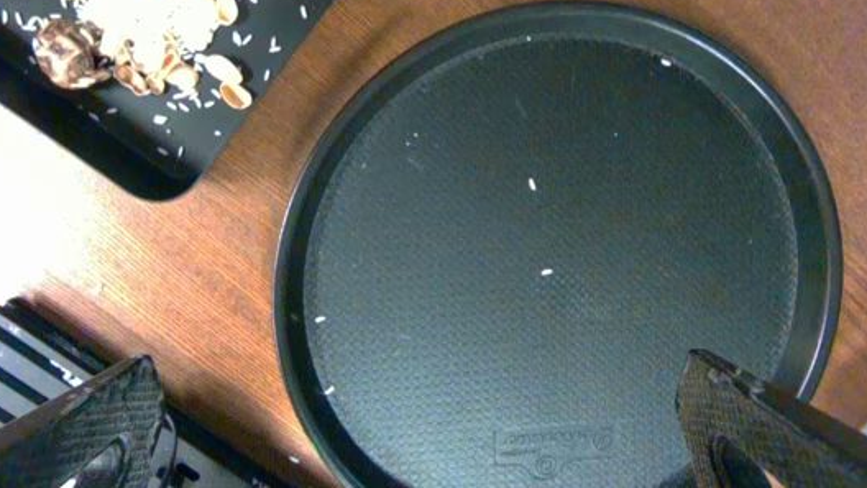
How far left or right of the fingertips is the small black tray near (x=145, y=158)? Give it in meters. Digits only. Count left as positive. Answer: +0.167
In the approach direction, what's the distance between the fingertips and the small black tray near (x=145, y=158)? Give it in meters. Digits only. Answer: 0.222
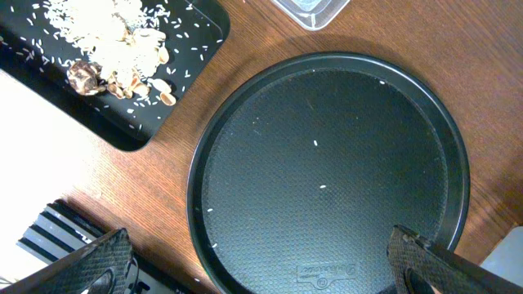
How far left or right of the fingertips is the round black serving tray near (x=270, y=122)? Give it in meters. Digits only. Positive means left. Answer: -0.009
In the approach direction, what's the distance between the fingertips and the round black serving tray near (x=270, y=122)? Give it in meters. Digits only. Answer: 0.240
